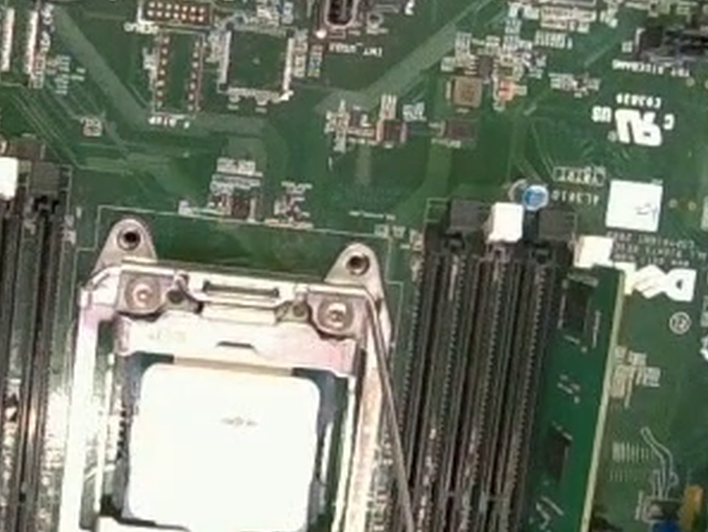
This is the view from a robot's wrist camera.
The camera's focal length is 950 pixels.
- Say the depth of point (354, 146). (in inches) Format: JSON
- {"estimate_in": 9.2}
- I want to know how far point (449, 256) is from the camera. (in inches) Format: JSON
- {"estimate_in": 9.3}
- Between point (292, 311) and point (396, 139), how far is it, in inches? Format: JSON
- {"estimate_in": 1.9}
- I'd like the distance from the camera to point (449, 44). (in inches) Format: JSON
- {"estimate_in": 9.3}
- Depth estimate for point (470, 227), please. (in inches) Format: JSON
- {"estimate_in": 8.8}
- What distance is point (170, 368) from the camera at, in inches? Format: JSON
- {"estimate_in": 8.8}
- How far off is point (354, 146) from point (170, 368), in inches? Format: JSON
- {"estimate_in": 2.8}
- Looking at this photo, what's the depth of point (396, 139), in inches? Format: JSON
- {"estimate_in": 9.3}
